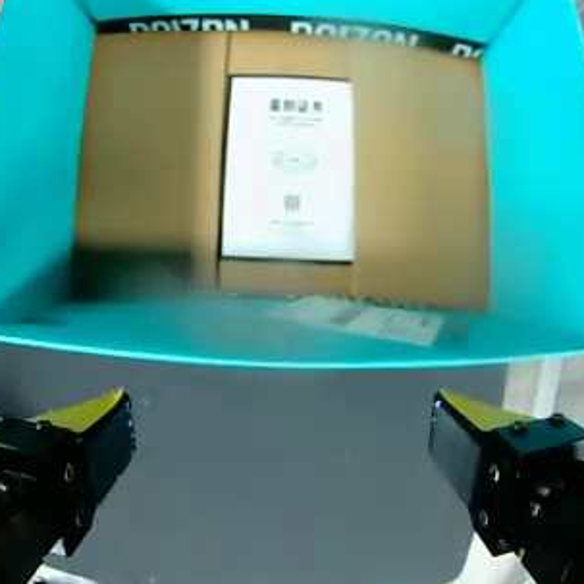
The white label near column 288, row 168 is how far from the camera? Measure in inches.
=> approx. 13.7 inches
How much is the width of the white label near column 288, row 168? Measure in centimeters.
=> approx. 11.2 centimeters
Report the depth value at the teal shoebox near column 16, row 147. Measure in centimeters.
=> approx. 23.6 centimeters
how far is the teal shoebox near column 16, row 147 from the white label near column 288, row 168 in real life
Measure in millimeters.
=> approx. 223 millimeters
